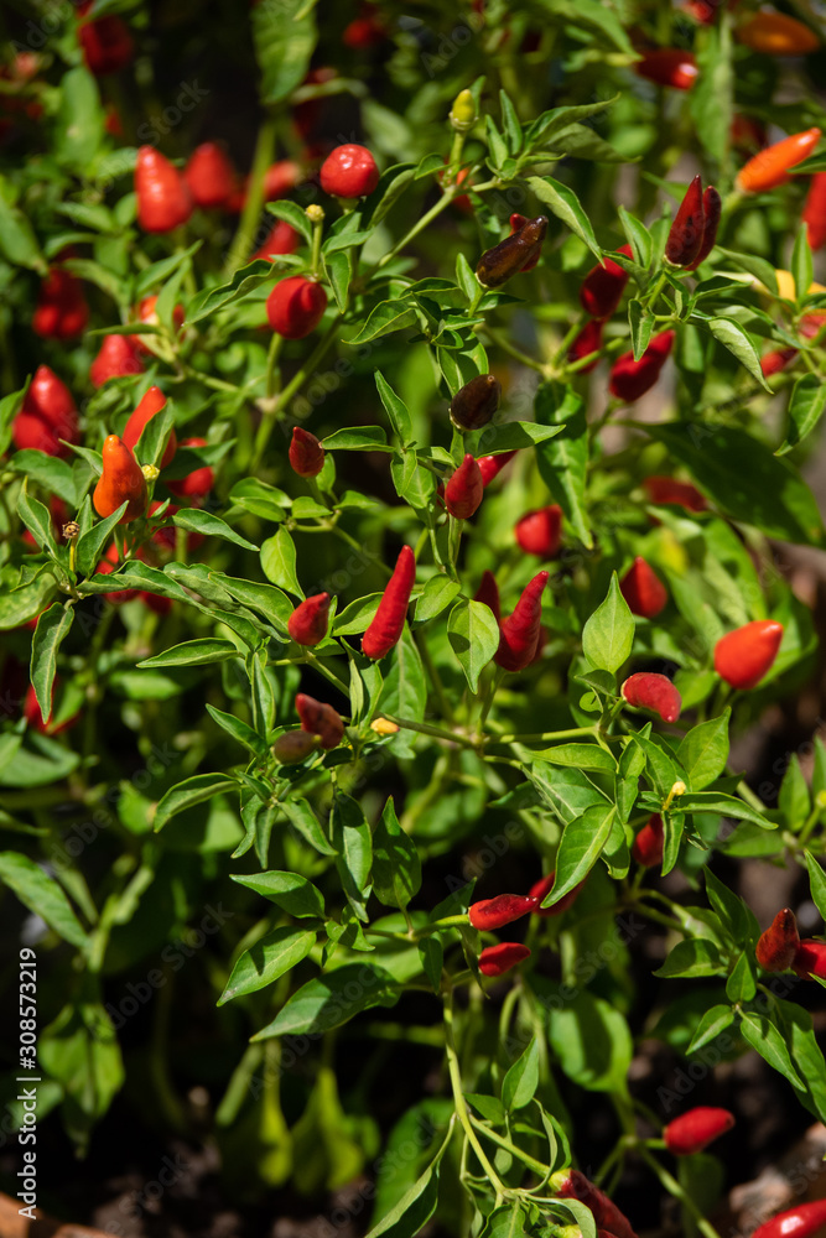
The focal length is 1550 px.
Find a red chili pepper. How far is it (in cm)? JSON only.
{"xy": [391, 608], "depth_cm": 40.2}
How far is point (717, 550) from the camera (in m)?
0.53
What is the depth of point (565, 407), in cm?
46.6
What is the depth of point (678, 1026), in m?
0.49
